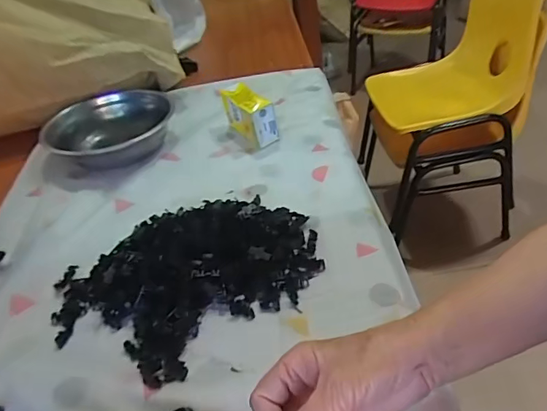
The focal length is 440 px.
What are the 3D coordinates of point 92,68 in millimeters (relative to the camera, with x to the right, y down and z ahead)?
(-299, -226, 772)

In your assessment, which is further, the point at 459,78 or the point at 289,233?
the point at 459,78

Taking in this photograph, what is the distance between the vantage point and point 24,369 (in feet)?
1.42

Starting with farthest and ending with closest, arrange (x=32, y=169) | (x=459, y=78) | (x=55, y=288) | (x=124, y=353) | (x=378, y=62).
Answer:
(x=378, y=62), (x=459, y=78), (x=32, y=169), (x=55, y=288), (x=124, y=353)

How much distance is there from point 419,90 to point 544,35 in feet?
1.06

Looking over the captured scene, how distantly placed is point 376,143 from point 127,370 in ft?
3.73

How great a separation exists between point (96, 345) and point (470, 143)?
942mm

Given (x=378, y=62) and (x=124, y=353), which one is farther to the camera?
(x=378, y=62)

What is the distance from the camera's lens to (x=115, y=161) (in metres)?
0.69

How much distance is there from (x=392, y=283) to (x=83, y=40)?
25.99 inches

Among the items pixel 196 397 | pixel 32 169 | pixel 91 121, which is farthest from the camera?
pixel 91 121

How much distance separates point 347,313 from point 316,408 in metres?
0.18

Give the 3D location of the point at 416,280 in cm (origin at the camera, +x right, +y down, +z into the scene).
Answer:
(38.9, 20.3, 117.4)

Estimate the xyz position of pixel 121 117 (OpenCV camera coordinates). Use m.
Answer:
(-0.261, -0.151, 0.794)

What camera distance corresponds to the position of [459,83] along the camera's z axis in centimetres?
119.5

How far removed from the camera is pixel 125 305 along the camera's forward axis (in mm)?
463

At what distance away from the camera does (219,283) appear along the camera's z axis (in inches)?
18.51

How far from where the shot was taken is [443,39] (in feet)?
6.18

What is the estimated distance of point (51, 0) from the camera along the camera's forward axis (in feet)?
2.63

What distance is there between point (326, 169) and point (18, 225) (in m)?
0.42

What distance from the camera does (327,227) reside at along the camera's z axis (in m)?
0.53

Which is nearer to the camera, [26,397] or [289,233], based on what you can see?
[26,397]

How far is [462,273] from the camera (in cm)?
116.5
